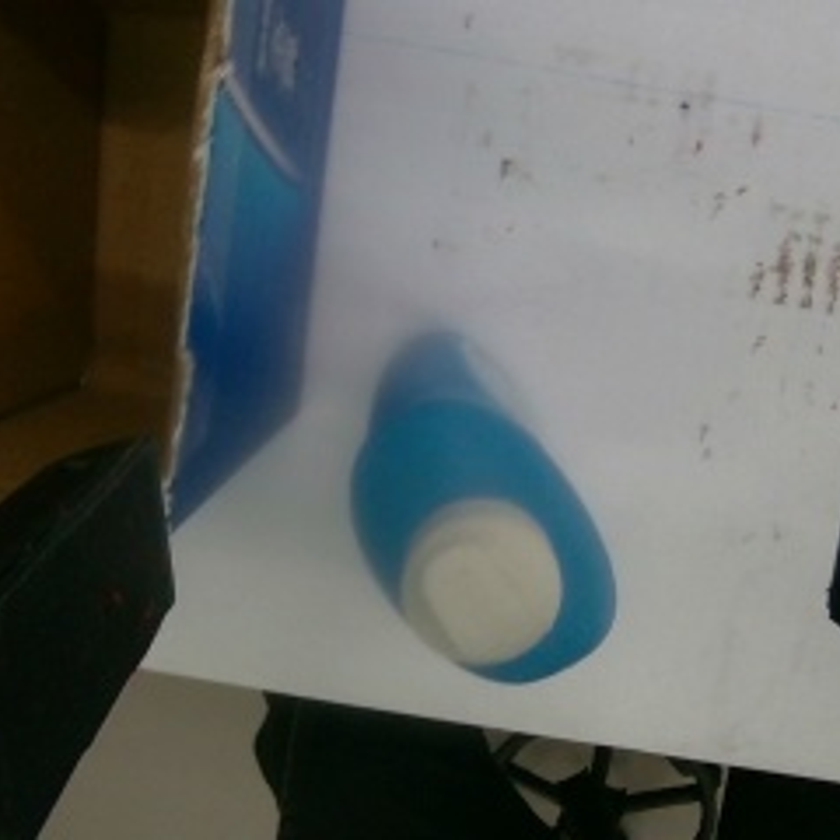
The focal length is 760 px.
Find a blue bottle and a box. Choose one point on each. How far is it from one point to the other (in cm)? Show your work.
Blue bottle: at (481, 547), depth ≈ 14.7 cm
Box: at (43, 169), depth ≈ 27.7 cm
Difference across the image ≈ 19.0 cm
Depth difference = 27.7 − 14.7 = 13.0 cm
Total distance = √(difference across the image² + depth difference²) = √(19.0² + 13.0²) = 23.0 cm
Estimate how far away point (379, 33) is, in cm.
30.6
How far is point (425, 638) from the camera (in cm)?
15.7
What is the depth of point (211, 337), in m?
0.187
